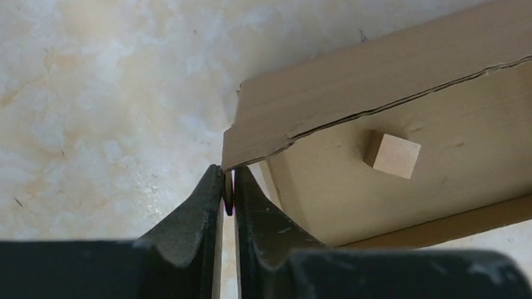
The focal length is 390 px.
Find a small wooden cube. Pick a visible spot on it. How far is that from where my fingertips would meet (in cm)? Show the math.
Where the fingertips would meet: at (228, 175), depth ~ 14.9 cm
Small wooden cube: at (392, 155), depth ~ 25.2 cm
Ahead = object depth - fingertip depth = 25.2 - 14.9 = 10.3 cm
Right of the fingertips ~ 10.7 cm
Down from the fingertips ~ 0.0 cm
Distance = sqrt(ahead**2 + right**2 + down**2) = sqrt(10.3**2 + 10.7**2 + 0.0**2) = 14.9 cm
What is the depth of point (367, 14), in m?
0.27
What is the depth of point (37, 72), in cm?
29.3
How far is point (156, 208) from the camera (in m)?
0.29
